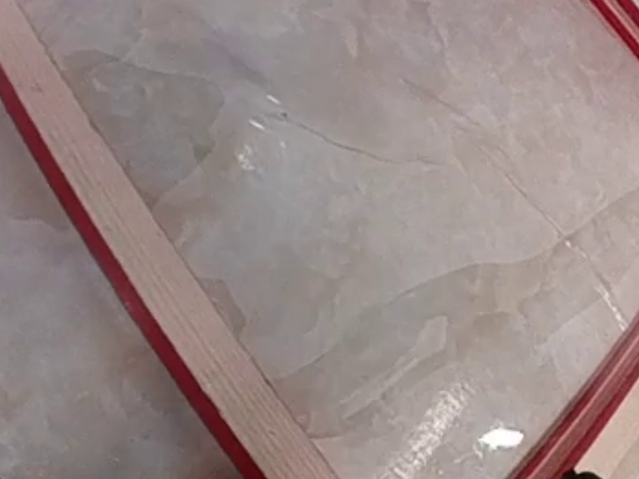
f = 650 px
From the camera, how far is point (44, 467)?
15.5 cm

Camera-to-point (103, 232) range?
16.6 cm

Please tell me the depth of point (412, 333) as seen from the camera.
21.3 cm

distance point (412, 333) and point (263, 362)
5.3 cm

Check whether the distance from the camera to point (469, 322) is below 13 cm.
no

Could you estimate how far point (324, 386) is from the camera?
19.4 cm

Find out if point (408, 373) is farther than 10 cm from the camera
yes

